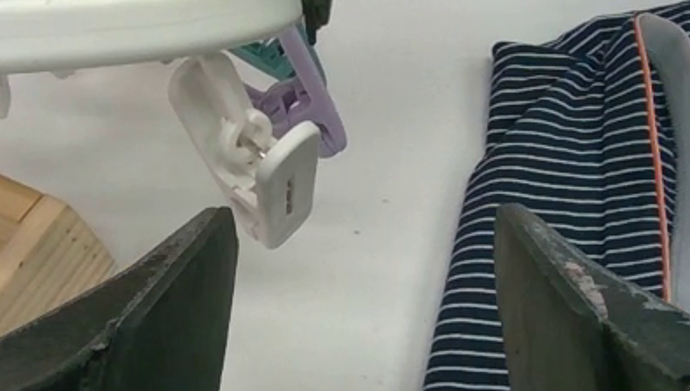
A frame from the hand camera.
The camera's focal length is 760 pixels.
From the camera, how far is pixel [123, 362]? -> Roughly 85mm
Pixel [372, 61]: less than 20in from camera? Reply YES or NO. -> YES
